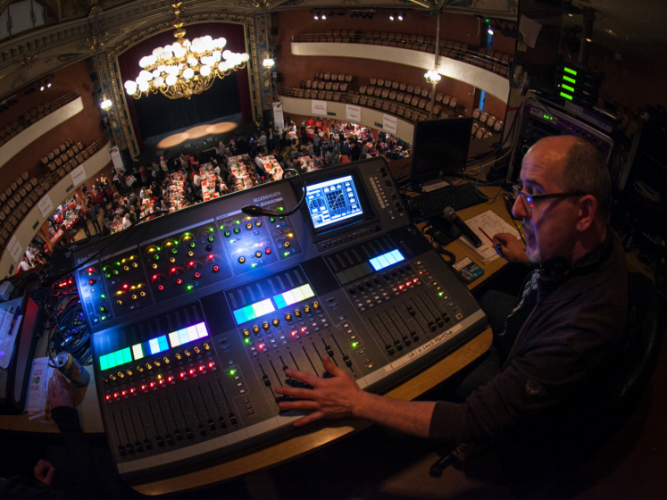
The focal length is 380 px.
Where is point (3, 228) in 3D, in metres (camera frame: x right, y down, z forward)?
(-5.88, -0.39, 6.75)

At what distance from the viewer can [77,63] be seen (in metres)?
8.95

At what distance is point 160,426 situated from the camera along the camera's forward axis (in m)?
1.42

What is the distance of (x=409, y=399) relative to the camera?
1.58 meters

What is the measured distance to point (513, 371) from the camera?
136cm

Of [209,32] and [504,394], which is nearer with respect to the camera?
[504,394]

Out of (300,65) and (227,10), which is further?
(300,65)

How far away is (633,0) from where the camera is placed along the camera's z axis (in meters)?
2.21

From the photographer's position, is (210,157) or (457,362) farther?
(210,157)

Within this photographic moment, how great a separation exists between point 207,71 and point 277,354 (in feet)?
24.8

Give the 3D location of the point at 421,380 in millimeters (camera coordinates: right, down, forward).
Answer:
(378, 559, 1642)

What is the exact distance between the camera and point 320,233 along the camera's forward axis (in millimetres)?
2064

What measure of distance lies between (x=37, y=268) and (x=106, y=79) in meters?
9.56

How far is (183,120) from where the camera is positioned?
40.8ft

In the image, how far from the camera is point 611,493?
60.0 inches

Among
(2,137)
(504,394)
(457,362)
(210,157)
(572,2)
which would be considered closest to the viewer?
(504,394)

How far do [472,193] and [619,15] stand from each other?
1589 mm

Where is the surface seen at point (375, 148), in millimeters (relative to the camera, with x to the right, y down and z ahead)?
(1053, -2534, 9608)

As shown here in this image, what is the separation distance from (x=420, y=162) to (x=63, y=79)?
9.48 metres

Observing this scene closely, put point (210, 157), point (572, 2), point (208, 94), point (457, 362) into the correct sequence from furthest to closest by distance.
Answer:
point (208, 94) → point (210, 157) → point (572, 2) → point (457, 362)

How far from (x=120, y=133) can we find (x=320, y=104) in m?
5.86

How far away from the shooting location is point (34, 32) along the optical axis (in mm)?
6546

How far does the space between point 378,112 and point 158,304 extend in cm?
1040
